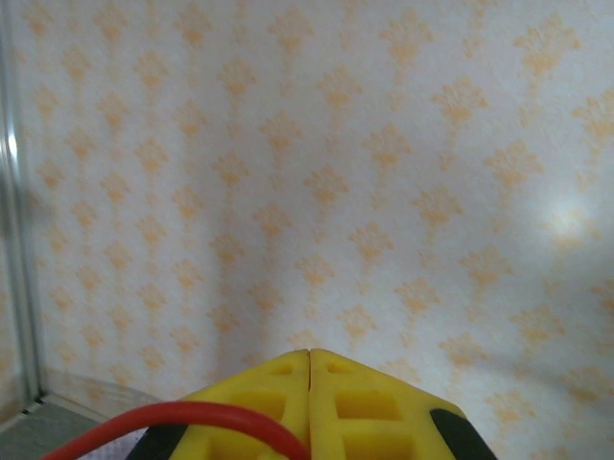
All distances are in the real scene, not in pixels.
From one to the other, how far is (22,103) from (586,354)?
91.6 cm

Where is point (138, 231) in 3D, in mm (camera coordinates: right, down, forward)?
(-286, 8, 621)

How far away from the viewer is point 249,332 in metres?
0.594

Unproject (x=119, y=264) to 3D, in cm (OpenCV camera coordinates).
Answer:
(-33.5, 6.5, 65.2)

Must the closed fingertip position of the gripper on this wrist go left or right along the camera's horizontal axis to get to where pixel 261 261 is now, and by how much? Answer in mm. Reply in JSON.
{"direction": "left", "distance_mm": 74}

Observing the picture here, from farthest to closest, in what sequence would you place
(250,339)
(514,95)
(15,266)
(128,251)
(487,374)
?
(15,266)
(128,251)
(250,339)
(487,374)
(514,95)

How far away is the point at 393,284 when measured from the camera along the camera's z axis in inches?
19.56

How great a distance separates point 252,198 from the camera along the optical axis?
0.536 meters

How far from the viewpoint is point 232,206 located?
55.0 cm

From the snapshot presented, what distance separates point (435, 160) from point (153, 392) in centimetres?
64.4

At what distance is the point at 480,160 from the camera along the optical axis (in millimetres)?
428

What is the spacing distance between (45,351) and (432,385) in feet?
2.535

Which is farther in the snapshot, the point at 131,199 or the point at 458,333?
the point at 131,199

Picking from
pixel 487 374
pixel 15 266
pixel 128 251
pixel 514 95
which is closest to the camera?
pixel 514 95

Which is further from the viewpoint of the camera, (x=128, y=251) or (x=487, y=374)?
(x=128, y=251)

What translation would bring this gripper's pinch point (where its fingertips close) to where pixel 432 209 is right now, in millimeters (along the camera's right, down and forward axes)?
(148, -57, 365)

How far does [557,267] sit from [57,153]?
0.770m

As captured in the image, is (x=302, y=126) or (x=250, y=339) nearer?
(x=302, y=126)

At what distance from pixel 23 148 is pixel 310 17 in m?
0.562

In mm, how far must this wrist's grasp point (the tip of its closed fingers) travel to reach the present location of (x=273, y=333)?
507

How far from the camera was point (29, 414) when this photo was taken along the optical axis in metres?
0.727

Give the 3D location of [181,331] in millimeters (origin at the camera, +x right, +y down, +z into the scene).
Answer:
(-222, 179, 641)

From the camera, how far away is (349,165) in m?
0.479

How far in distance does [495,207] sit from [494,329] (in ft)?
0.509

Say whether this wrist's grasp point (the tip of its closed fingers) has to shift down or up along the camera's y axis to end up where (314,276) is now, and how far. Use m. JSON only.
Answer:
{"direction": "down", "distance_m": 0.035}

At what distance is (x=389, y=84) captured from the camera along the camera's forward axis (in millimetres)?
441

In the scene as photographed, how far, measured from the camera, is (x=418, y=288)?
0.487m
